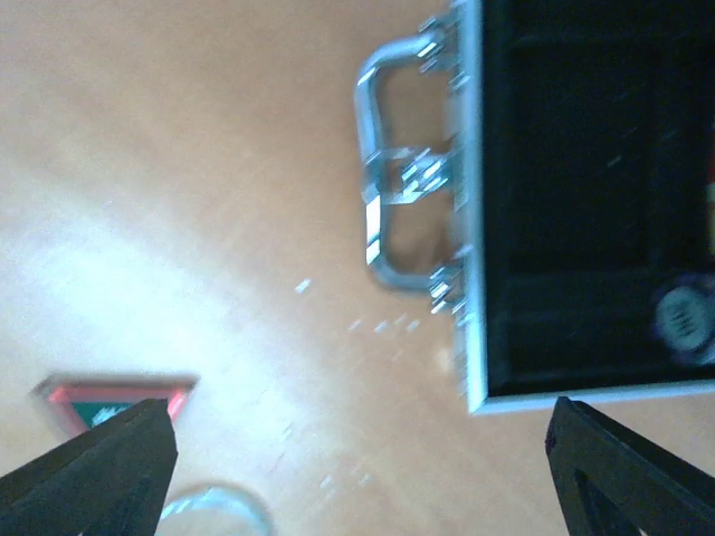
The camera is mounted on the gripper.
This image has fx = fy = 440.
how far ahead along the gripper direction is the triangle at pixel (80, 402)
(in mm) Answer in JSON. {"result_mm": 83}
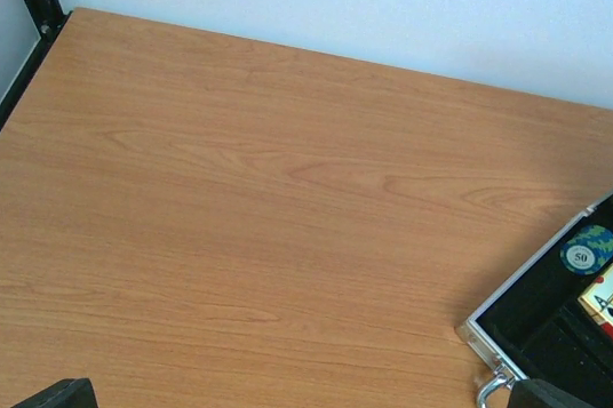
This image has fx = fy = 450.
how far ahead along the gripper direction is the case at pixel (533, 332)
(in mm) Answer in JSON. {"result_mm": 275}
